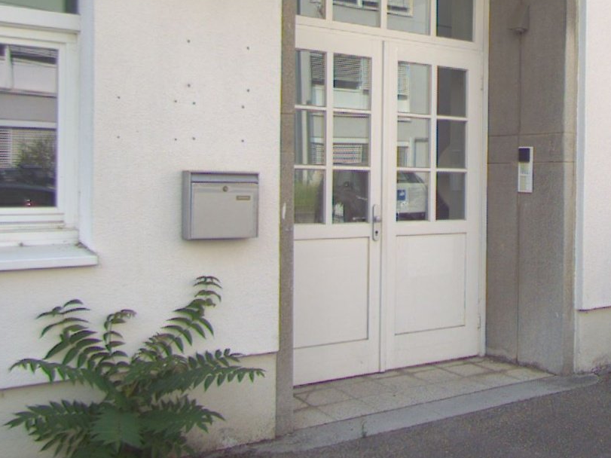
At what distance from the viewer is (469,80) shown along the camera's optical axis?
18.5 ft

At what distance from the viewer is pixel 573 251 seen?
5174mm

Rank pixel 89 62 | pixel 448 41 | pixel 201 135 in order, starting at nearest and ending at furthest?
pixel 89 62, pixel 201 135, pixel 448 41

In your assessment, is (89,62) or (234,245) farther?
(234,245)

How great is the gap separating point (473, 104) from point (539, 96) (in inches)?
24.5

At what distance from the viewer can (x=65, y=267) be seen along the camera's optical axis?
361cm

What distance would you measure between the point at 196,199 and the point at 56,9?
1125 mm

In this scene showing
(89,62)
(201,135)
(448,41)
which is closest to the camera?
(89,62)

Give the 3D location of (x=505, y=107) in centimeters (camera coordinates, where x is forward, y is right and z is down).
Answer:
(555, 155, -90)

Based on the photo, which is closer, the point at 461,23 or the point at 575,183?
the point at 575,183

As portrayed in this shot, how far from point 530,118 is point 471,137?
21.9 inches

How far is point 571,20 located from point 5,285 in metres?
3.89

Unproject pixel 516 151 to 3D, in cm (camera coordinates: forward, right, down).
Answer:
(534, 157, -55)

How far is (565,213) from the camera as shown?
17.0ft

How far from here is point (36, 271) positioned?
357cm

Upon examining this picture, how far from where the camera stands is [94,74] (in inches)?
143

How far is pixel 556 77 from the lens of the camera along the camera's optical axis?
198 inches

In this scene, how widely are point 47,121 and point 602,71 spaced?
12.1 ft

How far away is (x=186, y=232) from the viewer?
12.2 ft

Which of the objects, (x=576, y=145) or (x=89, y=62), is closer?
(x=89, y=62)

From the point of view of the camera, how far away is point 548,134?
514 centimetres

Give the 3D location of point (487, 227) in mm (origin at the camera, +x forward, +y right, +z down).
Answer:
(5777, 1455, -2)

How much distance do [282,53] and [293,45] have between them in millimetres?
941
